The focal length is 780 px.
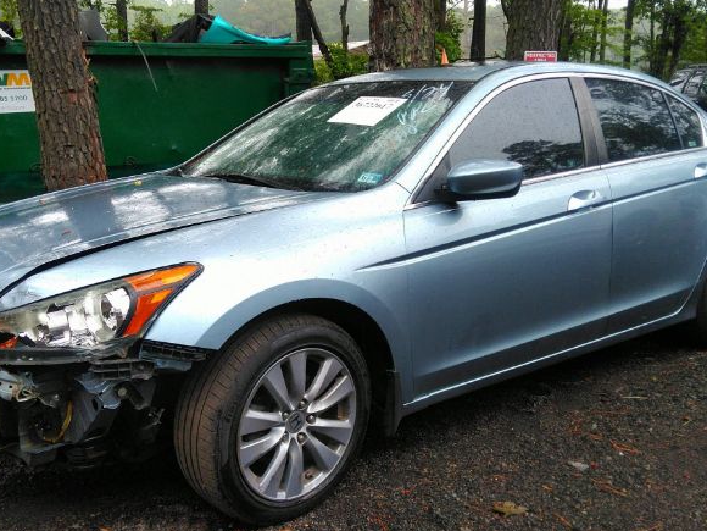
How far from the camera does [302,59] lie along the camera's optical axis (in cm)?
800

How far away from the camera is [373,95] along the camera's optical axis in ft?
12.1

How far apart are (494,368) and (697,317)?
5.55 feet

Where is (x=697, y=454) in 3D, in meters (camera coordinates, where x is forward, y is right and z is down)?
(3.36, 1.46, 0.80)

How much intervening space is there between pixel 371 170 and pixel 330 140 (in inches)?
15.5

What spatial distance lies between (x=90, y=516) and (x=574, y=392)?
8.01 feet

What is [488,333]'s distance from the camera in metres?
3.27

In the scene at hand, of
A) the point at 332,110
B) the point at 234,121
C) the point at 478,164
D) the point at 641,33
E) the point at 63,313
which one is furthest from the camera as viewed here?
the point at 641,33

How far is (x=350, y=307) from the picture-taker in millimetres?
2819

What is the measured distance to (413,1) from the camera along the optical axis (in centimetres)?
609

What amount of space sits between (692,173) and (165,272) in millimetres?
3009

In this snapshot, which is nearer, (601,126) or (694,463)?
(694,463)

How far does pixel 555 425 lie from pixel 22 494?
2.31 m

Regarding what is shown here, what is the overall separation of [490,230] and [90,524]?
74.8 inches

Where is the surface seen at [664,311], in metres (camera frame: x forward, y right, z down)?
(4.16, 1.64, 0.24)

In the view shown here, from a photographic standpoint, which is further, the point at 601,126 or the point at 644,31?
the point at 644,31

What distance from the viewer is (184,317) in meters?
2.39

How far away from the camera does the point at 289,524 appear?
277cm

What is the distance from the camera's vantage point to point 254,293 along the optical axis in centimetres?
252

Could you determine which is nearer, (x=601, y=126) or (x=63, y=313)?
(x=63, y=313)

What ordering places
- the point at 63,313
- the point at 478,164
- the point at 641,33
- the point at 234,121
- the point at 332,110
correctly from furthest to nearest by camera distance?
the point at 641,33
the point at 234,121
the point at 332,110
the point at 478,164
the point at 63,313

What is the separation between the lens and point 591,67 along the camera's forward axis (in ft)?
13.2

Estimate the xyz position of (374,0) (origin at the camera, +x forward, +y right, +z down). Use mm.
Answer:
(6189, 168, -2107)
